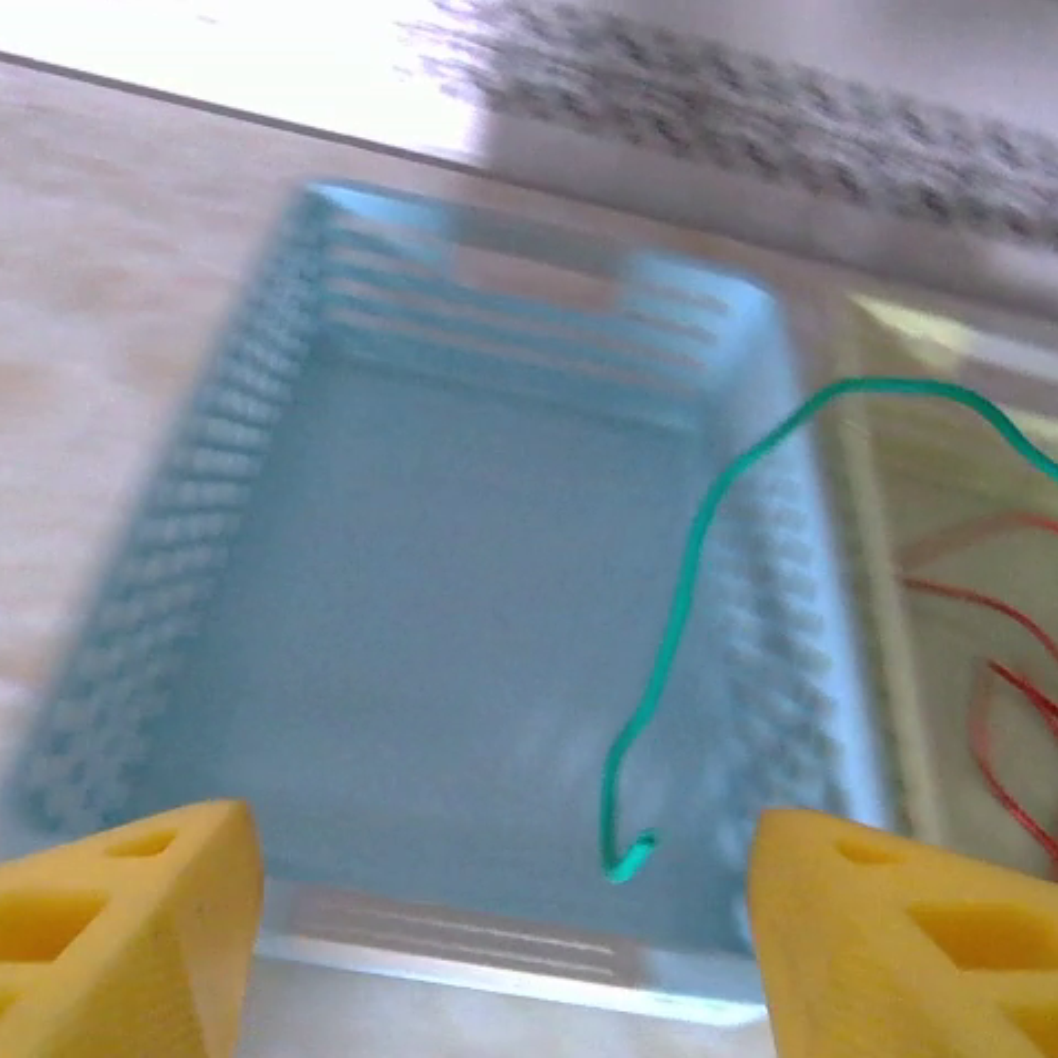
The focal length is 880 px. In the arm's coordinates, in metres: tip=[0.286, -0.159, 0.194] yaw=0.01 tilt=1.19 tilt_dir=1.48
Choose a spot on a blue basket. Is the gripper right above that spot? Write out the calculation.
Blue basket: at (446, 548)
Spot straight below the gripper: below the picture
Offset right in the picture ≈ 0.020 m
Offset up in the picture ≈ 0.192 m
Picture right, in the arm's axes = (cos(yaw), sin(yaw)) = (cos(0.01), sin(0.01)) = (1.000, 0.010)
Picture up, in the arm's axes = (-sin(yaw), cos(yaw)) = (-0.010, 1.000)
Move = offset right × picture right + offset up × picture up = 0.020 × (1.000, 0.010) + 0.192 × (-0.010, 1.000) = (0.018, 0.192) m
Target = tip + move = (0.286, -0.159) + (0.018, 0.192) = (0.304, 0.033) m
Length of the move = √(0.018² + 0.192²) = 0.193 m
Lined up (within 0.02 m)? 0.193 ≥ 0.02, so no
